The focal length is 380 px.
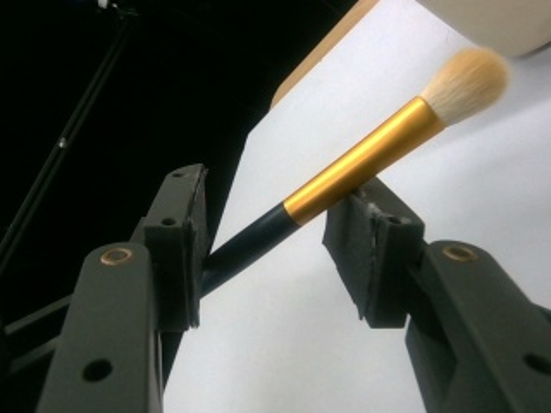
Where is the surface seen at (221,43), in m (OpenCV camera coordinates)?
(-0.209, -0.621, 1.410)

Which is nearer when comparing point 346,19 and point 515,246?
point 515,246

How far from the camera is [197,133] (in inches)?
52.68

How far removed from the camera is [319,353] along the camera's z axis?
24.1cm

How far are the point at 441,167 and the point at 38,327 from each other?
0.673 feet

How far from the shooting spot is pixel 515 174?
17.4cm

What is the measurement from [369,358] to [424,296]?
0.481 ft

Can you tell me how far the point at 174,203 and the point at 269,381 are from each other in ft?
0.762

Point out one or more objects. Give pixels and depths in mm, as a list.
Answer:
- brush (357,162): 84 mm

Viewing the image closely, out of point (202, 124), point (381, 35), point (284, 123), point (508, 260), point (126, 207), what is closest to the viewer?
point (508, 260)

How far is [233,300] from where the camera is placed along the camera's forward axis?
40.2 centimetres

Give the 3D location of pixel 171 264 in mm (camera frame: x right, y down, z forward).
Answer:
(-23, 12, 79)

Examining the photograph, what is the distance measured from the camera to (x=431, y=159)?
22.4 cm

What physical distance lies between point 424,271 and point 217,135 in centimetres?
135.5

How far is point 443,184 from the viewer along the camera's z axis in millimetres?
208

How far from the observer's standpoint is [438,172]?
0.706 feet

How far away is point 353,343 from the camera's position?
0.717ft

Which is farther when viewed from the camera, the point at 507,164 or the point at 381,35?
the point at 381,35
